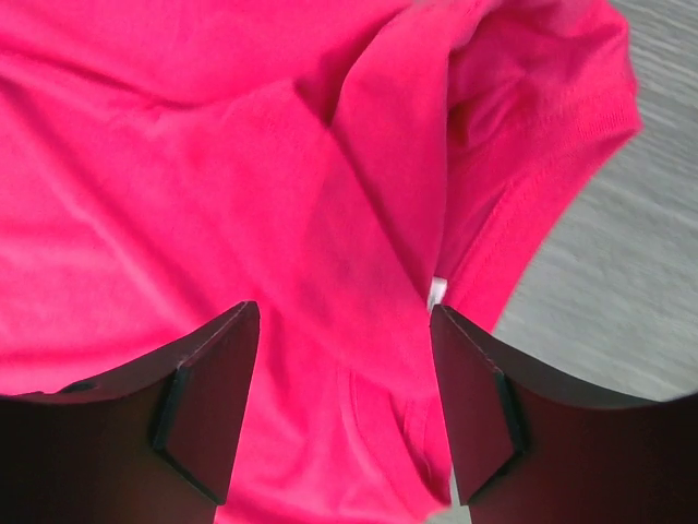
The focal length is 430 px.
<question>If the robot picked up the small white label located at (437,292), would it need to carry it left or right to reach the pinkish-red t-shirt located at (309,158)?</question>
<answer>left</answer>
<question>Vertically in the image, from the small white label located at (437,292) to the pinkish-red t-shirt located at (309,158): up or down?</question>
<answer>up</answer>
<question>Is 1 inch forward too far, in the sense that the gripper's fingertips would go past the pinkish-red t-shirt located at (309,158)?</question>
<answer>no</answer>
